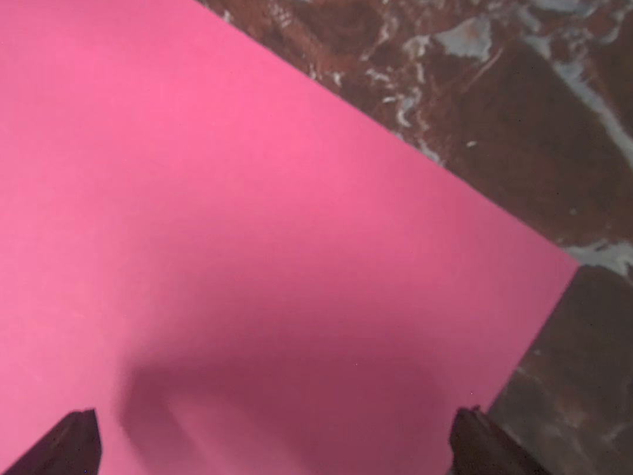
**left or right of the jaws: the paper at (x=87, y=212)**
Left

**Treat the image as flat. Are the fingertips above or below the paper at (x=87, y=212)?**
Below

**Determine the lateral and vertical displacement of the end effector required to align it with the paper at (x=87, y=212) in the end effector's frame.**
5.1 centimetres left / 3.8 centimetres up

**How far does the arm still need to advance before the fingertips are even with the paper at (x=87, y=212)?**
About 3.3 centimetres

